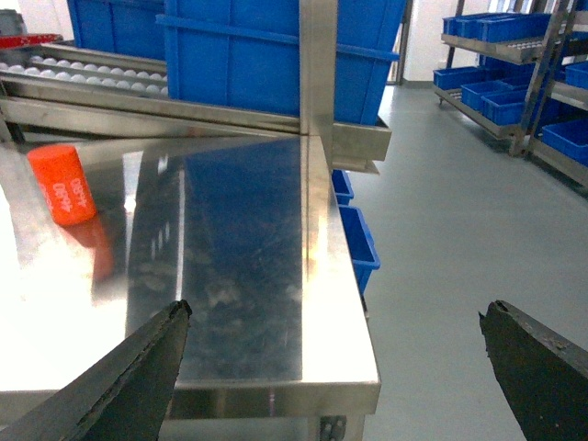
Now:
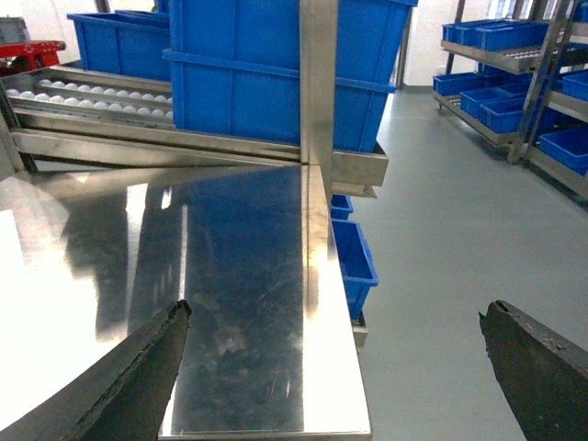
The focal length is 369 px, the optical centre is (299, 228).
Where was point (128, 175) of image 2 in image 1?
[120, 145]
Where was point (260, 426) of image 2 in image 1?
[255, 375]
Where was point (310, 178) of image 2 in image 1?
[311, 147]
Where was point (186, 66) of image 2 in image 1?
[181, 32]
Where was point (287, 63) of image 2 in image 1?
[286, 29]
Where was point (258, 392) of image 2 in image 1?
[253, 342]
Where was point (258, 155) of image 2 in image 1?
[256, 127]
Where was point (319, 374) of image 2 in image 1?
[320, 324]
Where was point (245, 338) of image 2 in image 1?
[239, 290]
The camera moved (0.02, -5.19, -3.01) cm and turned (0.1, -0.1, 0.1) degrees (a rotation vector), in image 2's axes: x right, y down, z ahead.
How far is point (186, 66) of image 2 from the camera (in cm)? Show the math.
Match in image 1: (181, 32)
Lens distortion: small
Corrected for the turn = (181, 32) rotated by (-0.1, 0.1, -0.1) degrees = (181, 33)
Shift in y = 33 − 66 = -33 px
Pixels from centre = 33 − 228 = -195 px
Depth = (focal length × move down − pixels from centre × move ahead) / shift = (369 × (-5.19) − (-195) × (-3.01)) / (-33) = (-1915.11 − 586.95) / (-33) = -2502.06 / (-33) = 75.8 cm
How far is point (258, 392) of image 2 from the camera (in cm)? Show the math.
Match in image 1: (253, 342)
Lens distortion: small
Corrected for the turn = (253, 342) rotated by (-0.1, 0.1, -0.1) degrees = (254, 343)
Shift in y = 343 − 392 = -49 px
Pixels from centre = 343 − 228 = 115 px
Depth = (focal length × move down − pixels from centre × move ahead) / shift = (369 × (-5.19) − 115 × (-3.01)) / (-49) = (-1915.11 − (-346.15)) / (-49) = -1568.96 / (-49) = 32.0 cm
